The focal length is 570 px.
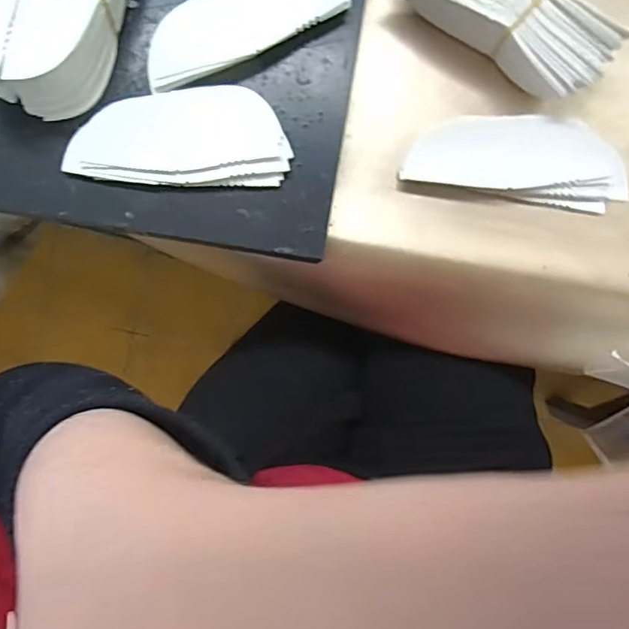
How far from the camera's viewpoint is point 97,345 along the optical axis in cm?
105.4

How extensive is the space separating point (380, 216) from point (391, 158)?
4.4 centimetres

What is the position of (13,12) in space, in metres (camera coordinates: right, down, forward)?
(-0.189, -0.190, 0.323)

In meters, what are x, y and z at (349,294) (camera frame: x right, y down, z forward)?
(0.024, -0.016, 0.443)

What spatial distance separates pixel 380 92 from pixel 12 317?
89.1cm

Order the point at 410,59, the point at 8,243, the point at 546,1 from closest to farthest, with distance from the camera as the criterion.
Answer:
the point at 546,1, the point at 410,59, the point at 8,243

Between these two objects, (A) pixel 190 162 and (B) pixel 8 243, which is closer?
(A) pixel 190 162

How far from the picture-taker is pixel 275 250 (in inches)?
15.24

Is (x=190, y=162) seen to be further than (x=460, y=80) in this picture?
No

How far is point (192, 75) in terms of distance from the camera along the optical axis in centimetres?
37.1

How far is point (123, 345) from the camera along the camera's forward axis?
1.087 metres

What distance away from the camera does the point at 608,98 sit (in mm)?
420

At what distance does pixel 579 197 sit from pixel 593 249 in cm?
4.0

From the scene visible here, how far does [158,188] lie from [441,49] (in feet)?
0.739

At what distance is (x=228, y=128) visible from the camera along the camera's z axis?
14.53 inches

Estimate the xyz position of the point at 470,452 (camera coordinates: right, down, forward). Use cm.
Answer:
(12.2, 11.0, 48.9)

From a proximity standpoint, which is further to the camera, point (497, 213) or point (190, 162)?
point (497, 213)

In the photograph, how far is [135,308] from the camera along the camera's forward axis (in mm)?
1054

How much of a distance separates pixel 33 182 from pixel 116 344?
2.443 feet

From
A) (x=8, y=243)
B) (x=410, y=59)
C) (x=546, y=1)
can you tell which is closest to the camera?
(x=546, y=1)

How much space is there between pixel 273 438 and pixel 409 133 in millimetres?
282

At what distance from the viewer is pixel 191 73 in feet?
1.213

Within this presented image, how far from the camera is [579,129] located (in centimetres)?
41.0
